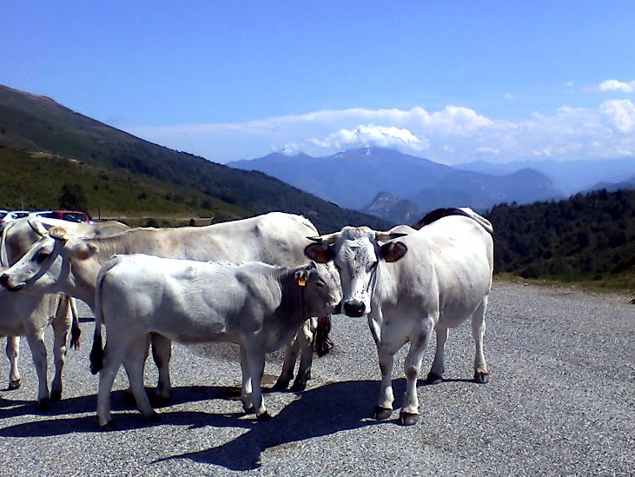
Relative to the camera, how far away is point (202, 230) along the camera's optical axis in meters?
11.2

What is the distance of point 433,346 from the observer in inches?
545

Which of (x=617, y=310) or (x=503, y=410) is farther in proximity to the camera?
(x=617, y=310)

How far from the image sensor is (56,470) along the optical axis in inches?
293

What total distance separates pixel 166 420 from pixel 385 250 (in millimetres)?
3533

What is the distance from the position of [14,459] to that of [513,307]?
14687mm

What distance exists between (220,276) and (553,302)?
14.2 m

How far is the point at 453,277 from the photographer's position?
989cm

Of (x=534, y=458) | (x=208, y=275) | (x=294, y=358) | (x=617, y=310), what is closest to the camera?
(x=534, y=458)

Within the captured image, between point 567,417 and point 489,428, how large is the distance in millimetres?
1206

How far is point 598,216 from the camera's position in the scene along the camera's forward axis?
69.1 m

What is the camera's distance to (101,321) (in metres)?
9.09

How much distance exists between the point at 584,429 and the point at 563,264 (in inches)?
1794

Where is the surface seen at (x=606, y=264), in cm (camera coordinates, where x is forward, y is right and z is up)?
(4538, 1944, -176)

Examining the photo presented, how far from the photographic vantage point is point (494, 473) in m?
7.25

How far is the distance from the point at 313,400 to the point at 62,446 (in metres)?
3.36

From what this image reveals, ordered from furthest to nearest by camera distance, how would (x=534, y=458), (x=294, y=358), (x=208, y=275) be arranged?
(x=294, y=358) > (x=208, y=275) > (x=534, y=458)

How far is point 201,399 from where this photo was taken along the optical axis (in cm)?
1006

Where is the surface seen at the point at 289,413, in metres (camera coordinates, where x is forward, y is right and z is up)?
(9.26, -0.36, -2.32)

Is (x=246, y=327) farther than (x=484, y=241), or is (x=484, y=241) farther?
(x=484, y=241)

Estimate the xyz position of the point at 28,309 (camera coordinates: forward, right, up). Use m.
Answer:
(9.76, -3.93, -0.97)

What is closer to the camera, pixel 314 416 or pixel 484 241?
pixel 314 416

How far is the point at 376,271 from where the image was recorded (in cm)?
854
